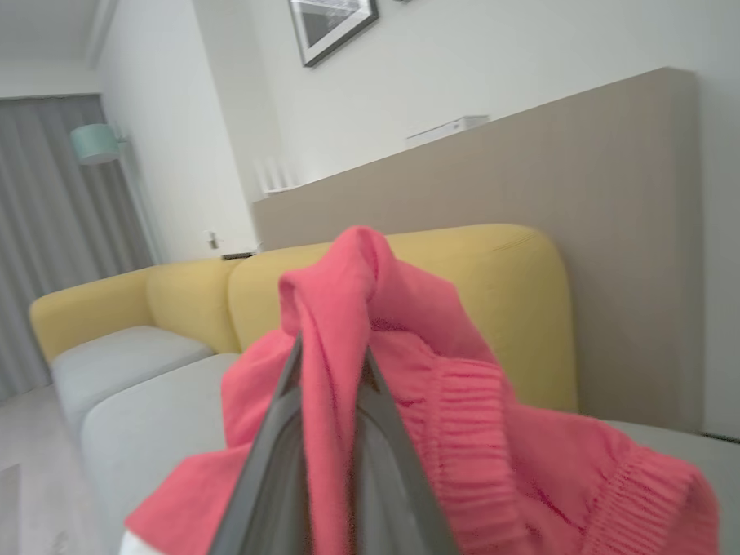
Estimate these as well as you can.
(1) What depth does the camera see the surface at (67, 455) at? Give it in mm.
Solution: Approximately 1552 mm
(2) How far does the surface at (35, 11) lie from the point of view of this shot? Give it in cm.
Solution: Approximately 226.3 cm
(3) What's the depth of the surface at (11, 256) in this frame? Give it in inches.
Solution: Approximately 100.6 in
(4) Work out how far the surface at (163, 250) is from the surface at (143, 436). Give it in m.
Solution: Approximately 2.374 m
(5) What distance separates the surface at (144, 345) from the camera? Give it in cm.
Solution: Approximately 174.0 cm
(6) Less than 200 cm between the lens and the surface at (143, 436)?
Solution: Yes
